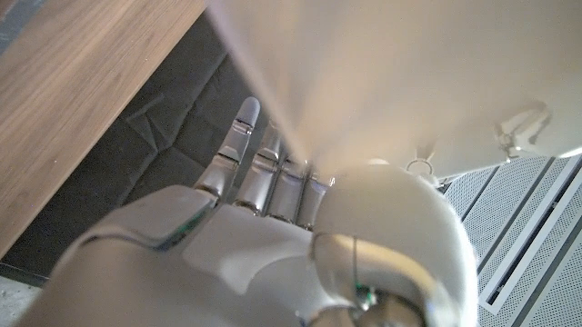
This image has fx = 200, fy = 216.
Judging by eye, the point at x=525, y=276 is ninety centimetres from the camera.
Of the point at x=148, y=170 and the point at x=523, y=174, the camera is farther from the point at x=523, y=174.
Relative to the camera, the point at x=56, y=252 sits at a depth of forty-three centimetres.
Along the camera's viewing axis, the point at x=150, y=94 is forty-three centimetres out.
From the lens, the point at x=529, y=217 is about ninety-nine centimetres away.
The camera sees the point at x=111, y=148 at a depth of forty-two centimetres.
